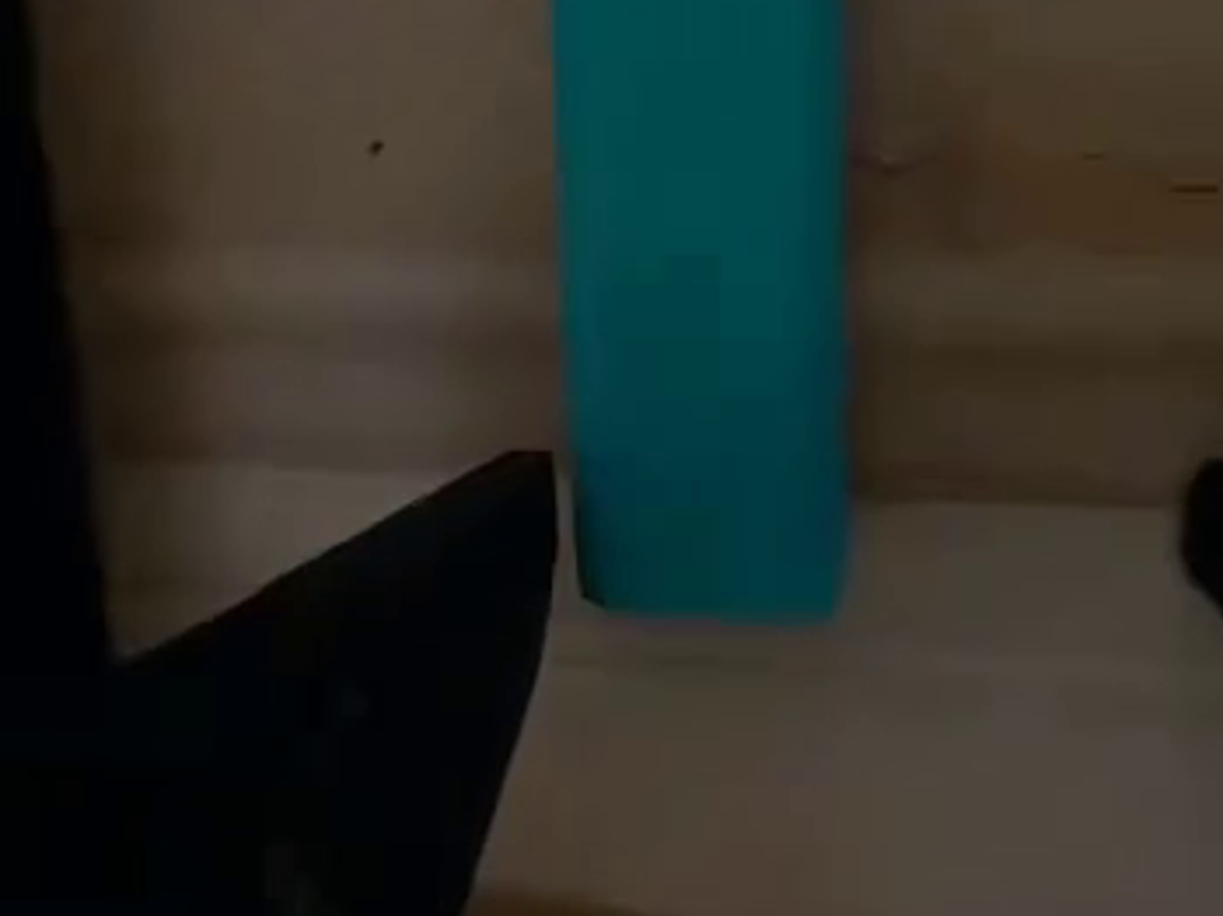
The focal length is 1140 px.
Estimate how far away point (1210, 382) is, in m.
0.097
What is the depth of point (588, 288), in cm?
9.2
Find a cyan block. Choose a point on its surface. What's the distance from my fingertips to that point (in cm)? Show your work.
Where the fingertips would meet: at (888, 505), depth: about 11.0 cm
Cyan block: at (693, 159), depth: about 8.9 cm
Forward = object depth - fingertip depth = 8.9 - 11.0 = -2.1 cm
Right of the fingertips: about -1.7 cm
Down from the fingertips: about -3.1 cm
Straight-line distance = sqrt(forward^2 + right^2 + down^2) = sqrt((-2.1)^2 + (-1.7)^2 + (-3.1)^2) = 4.1 cm
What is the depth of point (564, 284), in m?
0.093
